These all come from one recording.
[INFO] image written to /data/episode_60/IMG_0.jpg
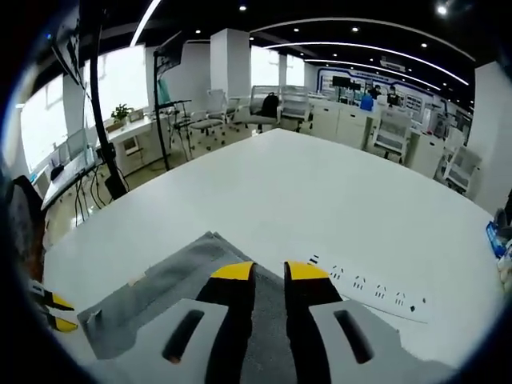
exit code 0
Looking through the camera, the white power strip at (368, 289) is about 18cm away.
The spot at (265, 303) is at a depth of 18cm.
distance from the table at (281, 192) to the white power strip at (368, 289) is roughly 28cm
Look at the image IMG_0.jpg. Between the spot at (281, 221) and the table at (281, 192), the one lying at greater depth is the table at (281, 192).
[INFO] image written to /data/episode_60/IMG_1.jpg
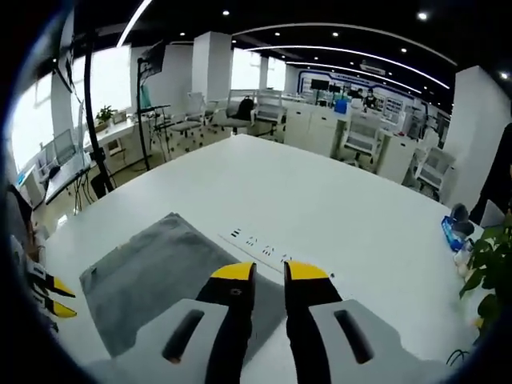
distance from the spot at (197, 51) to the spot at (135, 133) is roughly 282cm
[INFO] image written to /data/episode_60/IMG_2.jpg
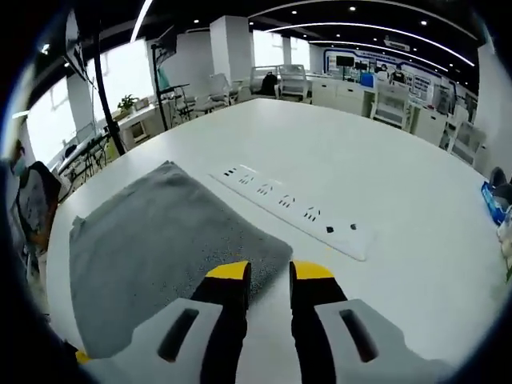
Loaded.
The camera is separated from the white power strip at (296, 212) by 22cm.
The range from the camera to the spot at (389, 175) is 27cm.
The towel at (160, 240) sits 19cm from the camera.
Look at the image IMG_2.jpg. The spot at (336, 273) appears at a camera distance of 15cm.
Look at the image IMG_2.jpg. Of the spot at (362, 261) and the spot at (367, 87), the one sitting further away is the spot at (367, 87).
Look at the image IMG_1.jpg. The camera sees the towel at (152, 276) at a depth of 24cm.
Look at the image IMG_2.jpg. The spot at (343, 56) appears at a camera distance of 359cm.
